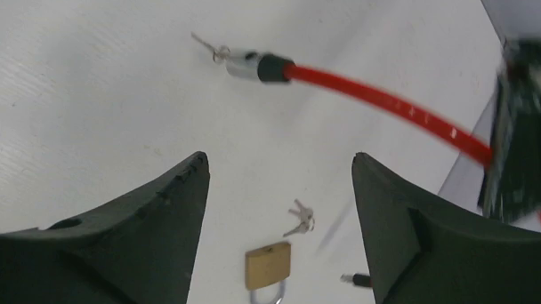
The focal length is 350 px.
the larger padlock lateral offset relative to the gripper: left 2.3 cm
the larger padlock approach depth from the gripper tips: 5.7 cm
